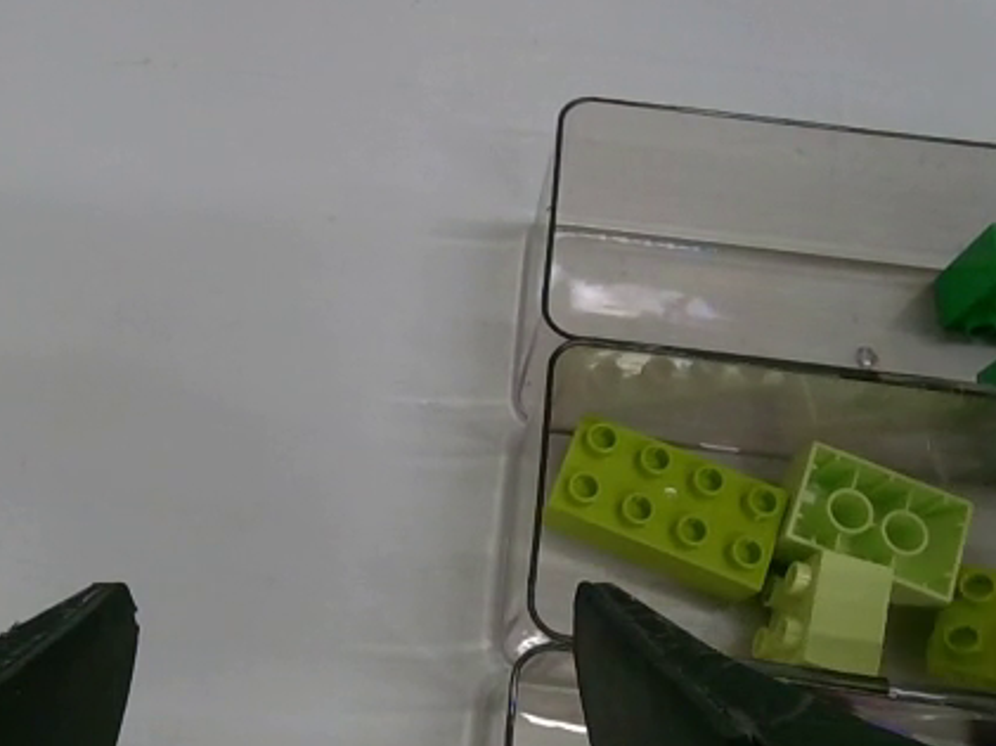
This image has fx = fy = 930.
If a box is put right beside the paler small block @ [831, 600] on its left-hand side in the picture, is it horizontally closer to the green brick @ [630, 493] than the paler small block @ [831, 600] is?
yes
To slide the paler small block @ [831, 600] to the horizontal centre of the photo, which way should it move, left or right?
left
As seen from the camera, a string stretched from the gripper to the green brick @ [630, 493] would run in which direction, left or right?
right
